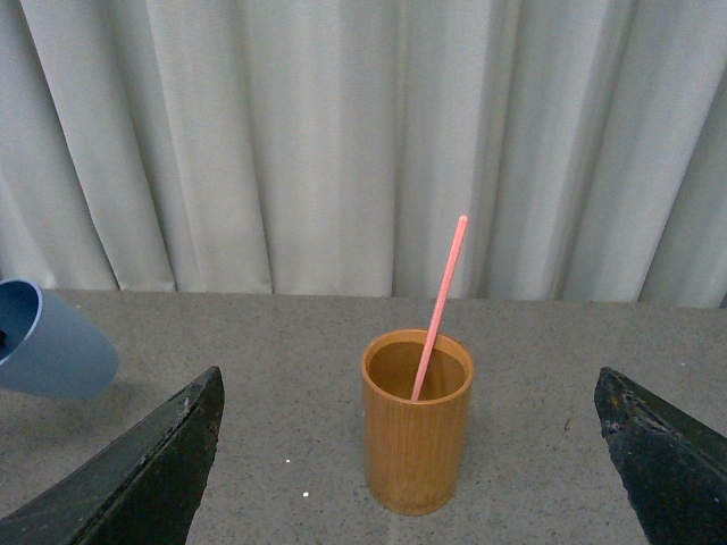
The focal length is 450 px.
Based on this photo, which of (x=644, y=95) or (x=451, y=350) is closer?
(x=451, y=350)

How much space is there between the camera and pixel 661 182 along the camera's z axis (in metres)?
0.555

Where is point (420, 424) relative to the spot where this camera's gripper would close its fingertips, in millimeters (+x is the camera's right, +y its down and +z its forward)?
(31, 79, 211)

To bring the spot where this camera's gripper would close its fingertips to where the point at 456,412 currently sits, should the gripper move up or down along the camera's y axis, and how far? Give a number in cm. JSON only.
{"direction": "down", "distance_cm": 7.4}

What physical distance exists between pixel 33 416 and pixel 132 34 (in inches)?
16.87

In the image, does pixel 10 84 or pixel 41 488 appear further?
pixel 10 84

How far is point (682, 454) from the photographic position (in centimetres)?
7.5

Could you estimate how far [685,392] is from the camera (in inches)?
19.10

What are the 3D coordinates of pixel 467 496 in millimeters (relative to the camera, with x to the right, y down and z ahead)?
(87, 186, 381)

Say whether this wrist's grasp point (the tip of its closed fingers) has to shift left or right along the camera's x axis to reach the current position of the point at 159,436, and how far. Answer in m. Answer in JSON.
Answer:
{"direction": "left", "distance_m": 0.042}

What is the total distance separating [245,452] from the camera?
1.374ft

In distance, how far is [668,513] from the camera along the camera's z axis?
79mm

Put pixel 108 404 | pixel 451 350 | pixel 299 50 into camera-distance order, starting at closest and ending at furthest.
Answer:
1. pixel 451 350
2. pixel 108 404
3. pixel 299 50

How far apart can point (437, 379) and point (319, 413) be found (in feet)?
0.492

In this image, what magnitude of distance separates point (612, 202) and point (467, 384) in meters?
0.430

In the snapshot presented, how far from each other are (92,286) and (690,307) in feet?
2.875

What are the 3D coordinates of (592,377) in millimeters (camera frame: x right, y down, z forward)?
(256, 112, 505)

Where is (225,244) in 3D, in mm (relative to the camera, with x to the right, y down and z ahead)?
(-186, -44, 605)

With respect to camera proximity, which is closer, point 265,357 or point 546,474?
point 546,474

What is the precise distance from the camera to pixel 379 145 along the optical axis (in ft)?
1.774

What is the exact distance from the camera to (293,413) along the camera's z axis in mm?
459

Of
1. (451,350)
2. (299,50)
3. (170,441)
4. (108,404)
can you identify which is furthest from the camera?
(299,50)

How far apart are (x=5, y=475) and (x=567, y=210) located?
2.189ft

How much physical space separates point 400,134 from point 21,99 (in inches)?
17.45

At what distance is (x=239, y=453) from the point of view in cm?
41.9

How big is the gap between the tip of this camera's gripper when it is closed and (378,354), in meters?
0.258

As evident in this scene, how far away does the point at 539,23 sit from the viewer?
0.501 m
